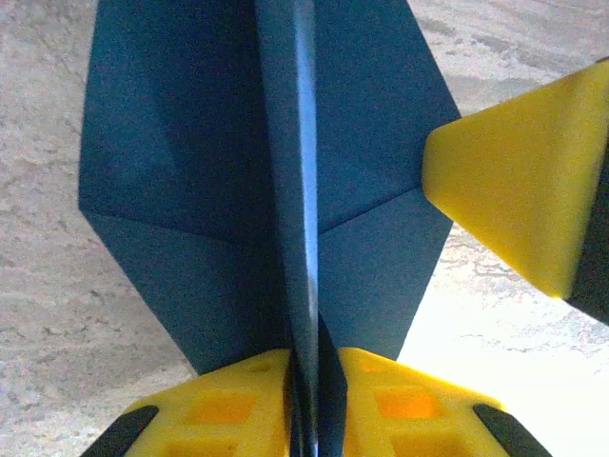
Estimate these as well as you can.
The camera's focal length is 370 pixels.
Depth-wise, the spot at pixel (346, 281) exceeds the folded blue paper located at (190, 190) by 0.8in.
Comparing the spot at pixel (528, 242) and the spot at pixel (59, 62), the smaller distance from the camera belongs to the spot at pixel (528, 242).
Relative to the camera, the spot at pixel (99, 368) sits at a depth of 3.7in.
